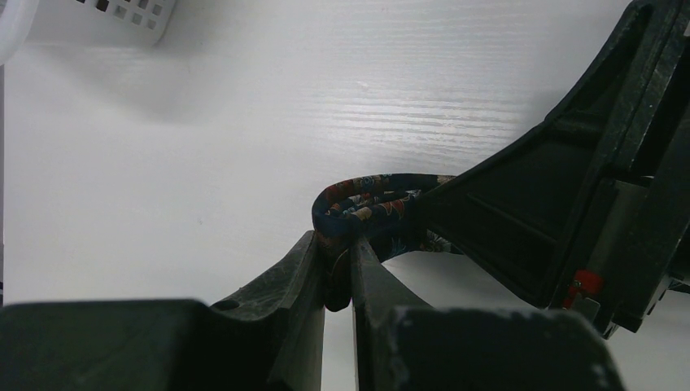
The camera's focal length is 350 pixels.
> For point 50,65 and point 452,135, which is farther from the camera? Tell me briefly.
Point 50,65.
> Find the distance between point 511,63 and the camera. Answer in a sentence.
It's 7.4 inches away.
> What is the depth value of point 32,341? Tell me briefly.
Roughly 1.2 inches.
> Need depth of point 324,374 from the camera. Tell me briefly.
Estimated at 9.2 inches.
> Is it more than 5 inches from the camera to point 65,256? Yes or no?
Yes.
